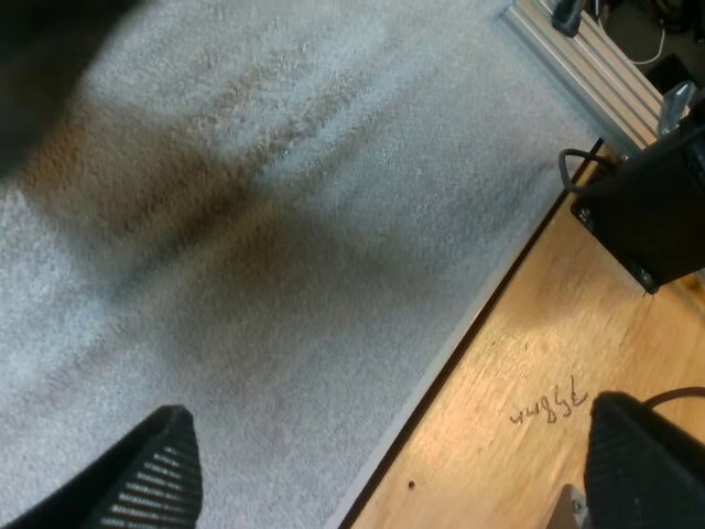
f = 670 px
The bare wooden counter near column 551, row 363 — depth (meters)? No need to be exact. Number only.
0.44

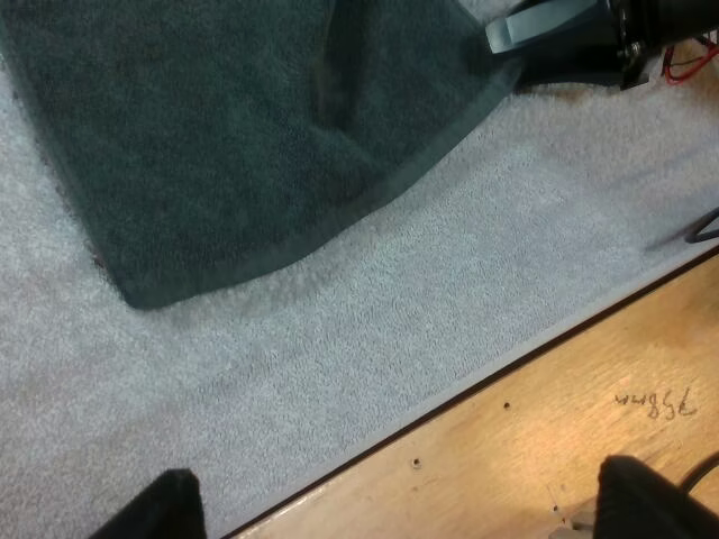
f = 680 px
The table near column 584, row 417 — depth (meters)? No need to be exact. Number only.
0.44

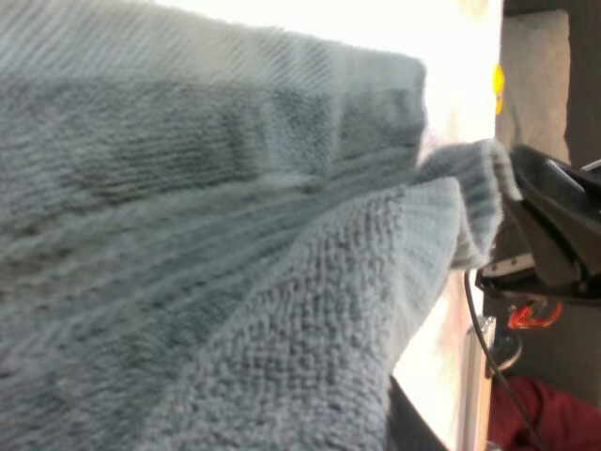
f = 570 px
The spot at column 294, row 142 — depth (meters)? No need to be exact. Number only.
0.15

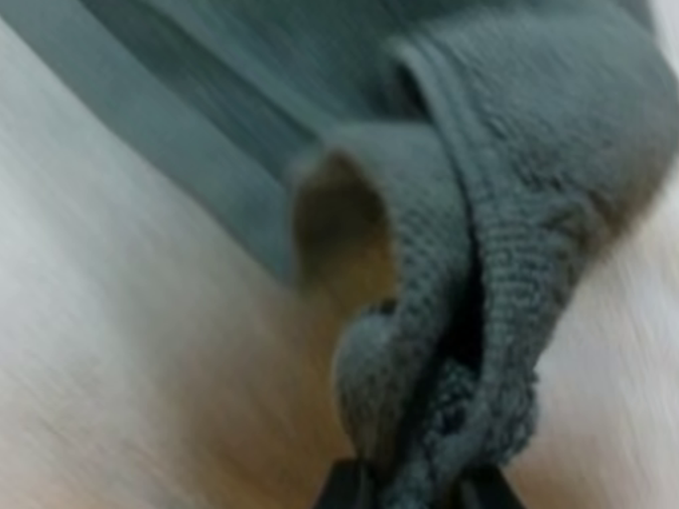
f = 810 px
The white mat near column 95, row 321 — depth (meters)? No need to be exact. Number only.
0.25

